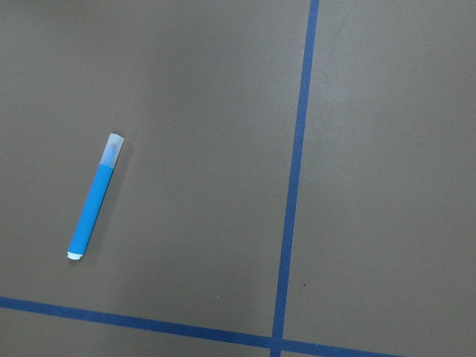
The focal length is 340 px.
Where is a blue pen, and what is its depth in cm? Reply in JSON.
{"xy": [83, 230], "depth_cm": 34.5}
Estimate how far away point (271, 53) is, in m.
0.39
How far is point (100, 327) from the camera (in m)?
0.33
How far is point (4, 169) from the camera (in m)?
0.37
